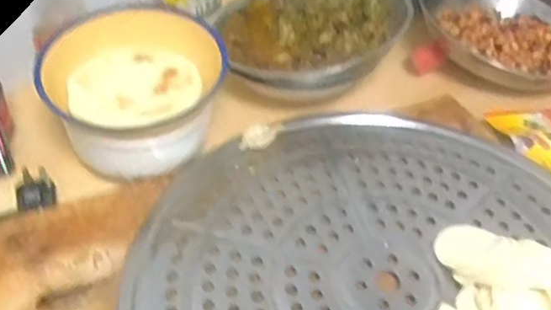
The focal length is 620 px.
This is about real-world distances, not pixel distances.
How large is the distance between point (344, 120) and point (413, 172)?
0.099 meters

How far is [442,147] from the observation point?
631mm

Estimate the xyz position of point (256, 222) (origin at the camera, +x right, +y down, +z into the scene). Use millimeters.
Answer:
(-17, 60, 554)

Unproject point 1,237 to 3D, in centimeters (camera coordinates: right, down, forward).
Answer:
(-24.0, 7.2, 54.2)

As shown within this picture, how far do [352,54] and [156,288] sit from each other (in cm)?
34.8

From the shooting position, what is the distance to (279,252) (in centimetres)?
53.1

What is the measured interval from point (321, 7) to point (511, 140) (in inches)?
10.72

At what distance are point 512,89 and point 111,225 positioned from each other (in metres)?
0.471

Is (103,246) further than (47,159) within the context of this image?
No

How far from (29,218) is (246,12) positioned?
36.5 centimetres

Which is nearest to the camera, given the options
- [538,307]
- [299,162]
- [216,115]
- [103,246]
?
[538,307]

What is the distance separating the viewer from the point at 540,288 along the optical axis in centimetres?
47.9

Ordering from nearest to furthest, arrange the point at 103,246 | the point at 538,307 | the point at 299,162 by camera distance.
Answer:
the point at 538,307
the point at 103,246
the point at 299,162

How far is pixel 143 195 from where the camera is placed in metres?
0.587

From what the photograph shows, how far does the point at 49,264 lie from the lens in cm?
52.7

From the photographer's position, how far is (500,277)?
0.488 metres

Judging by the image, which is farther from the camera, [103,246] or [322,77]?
[322,77]

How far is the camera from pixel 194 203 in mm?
572

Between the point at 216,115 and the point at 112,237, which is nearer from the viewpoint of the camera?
the point at 112,237

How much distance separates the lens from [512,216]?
0.572m

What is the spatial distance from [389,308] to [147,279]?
19.6cm

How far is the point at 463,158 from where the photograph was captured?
62.2 centimetres

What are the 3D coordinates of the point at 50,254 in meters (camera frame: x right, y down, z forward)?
(-0.194, 0.086, 0.534)
